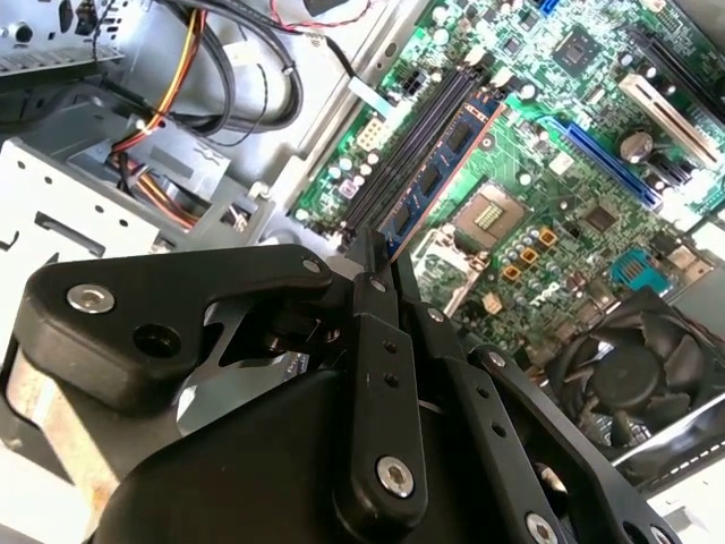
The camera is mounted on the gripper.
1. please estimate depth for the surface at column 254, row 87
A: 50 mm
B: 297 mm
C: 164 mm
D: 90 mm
B
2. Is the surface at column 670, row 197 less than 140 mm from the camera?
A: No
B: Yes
A
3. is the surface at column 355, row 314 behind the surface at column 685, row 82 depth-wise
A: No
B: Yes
A
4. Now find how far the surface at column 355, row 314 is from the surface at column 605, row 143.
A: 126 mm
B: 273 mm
B
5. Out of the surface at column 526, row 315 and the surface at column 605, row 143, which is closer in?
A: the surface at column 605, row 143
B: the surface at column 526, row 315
A
